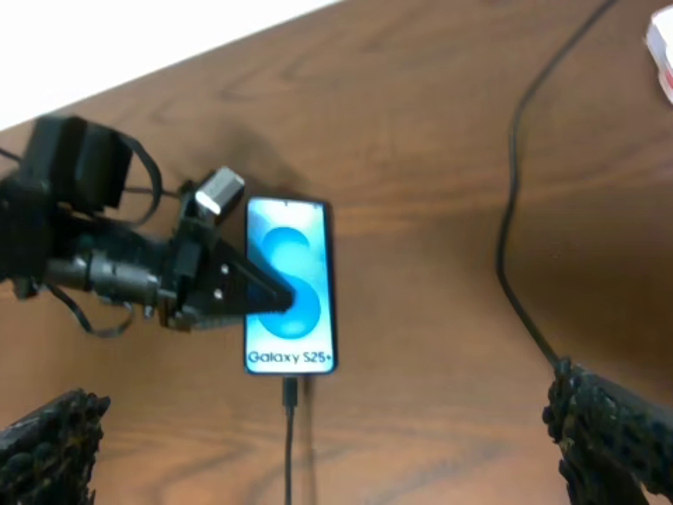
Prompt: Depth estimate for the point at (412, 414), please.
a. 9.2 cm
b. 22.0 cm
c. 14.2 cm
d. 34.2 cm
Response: d. 34.2 cm

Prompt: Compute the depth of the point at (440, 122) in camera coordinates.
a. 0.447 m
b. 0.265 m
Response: a. 0.447 m

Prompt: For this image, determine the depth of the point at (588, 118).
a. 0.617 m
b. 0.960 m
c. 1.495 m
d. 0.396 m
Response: d. 0.396 m

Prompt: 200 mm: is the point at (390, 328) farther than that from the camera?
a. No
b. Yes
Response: b. Yes

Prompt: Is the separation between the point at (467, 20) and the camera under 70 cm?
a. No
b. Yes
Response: b. Yes

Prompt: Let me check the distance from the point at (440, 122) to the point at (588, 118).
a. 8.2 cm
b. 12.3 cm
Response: b. 12.3 cm

